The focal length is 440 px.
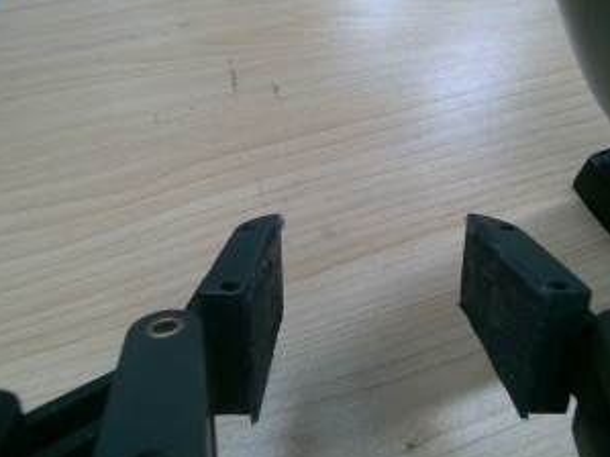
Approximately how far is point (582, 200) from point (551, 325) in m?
0.131

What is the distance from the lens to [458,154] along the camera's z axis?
198 millimetres

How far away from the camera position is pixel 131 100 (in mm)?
243

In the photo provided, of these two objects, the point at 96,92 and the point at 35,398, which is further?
the point at 96,92

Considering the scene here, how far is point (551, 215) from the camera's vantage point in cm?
17.2

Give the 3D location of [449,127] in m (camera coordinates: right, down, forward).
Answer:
(0.070, -0.049, 0.210)

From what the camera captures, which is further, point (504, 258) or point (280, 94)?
point (280, 94)

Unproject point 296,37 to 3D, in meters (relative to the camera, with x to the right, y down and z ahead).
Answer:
(-0.004, -0.117, 0.271)

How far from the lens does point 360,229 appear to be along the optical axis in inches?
6.96

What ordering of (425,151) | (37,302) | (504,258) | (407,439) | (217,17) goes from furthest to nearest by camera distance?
1. (217,17)
2. (425,151)
3. (37,302)
4. (407,439)
5. (504,258)

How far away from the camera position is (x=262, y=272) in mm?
85

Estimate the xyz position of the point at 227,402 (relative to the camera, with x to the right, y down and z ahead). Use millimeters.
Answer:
(-14, 31, 80)

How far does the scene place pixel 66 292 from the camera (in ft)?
0.561

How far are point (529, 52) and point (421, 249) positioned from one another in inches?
6.15

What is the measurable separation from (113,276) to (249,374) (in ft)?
0.380

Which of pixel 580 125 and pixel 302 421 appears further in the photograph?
pixel 580 125

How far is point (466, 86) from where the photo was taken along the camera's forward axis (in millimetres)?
228

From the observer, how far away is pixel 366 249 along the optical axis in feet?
0.559

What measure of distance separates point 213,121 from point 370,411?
0.158m

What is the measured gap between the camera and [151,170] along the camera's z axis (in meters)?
0.208

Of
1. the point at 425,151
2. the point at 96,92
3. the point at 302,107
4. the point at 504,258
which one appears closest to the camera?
the point at 504,258

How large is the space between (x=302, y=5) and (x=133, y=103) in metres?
0.134
